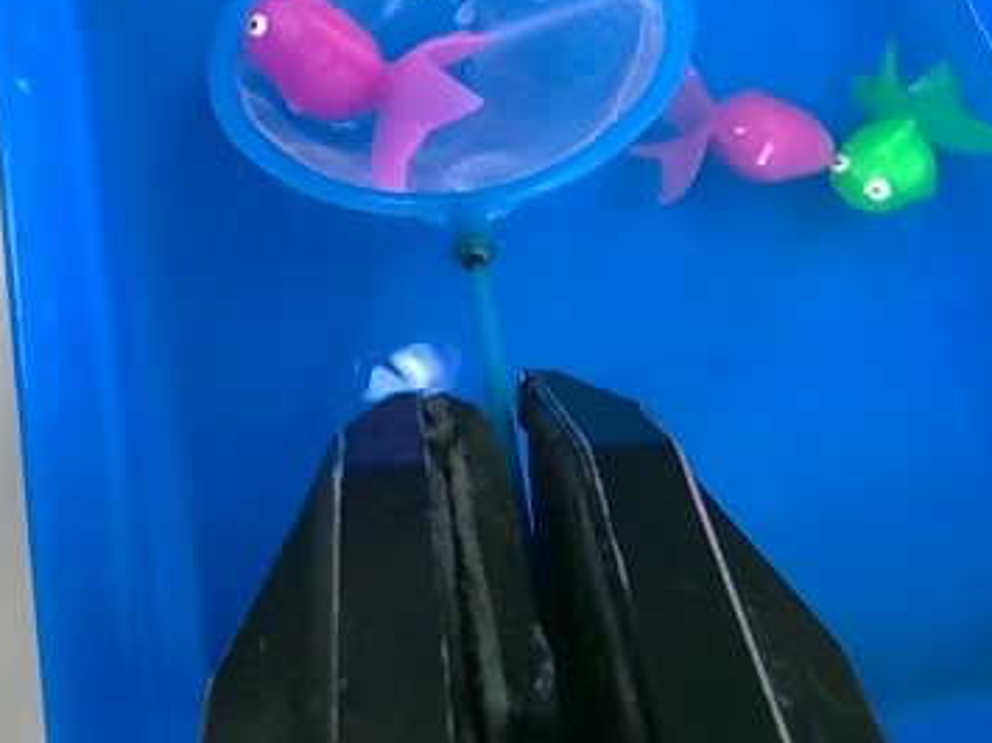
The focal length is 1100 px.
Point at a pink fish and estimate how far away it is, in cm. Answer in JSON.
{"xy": [314, 51], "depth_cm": 17.2}
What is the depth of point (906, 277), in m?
0.209
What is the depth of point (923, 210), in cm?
21.4
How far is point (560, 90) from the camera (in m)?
0.169
